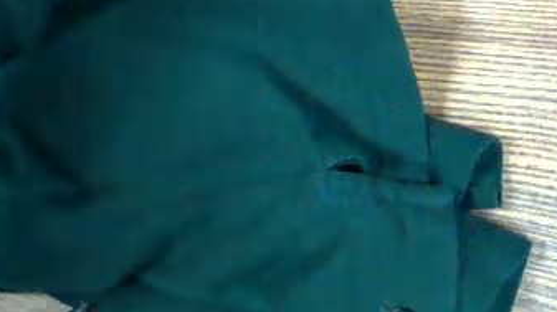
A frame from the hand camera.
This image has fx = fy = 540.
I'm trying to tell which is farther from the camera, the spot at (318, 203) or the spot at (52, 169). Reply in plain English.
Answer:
The spot at (52, 169), by depth.
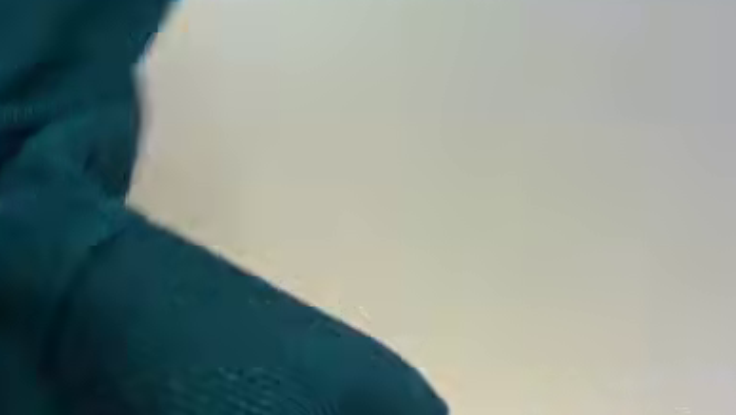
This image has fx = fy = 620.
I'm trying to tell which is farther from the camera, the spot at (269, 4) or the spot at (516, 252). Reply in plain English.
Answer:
The spot at (269, 4), by depth.
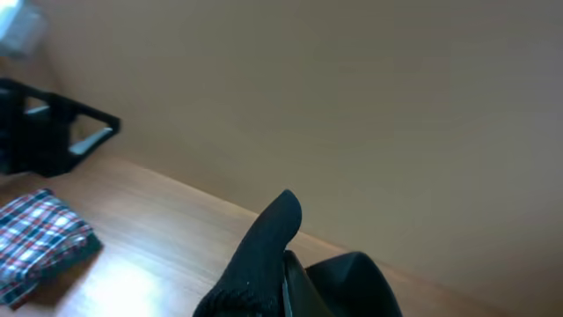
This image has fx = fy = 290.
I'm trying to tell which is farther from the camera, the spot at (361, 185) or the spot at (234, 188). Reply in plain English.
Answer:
The spot at (234, 188), by depth.
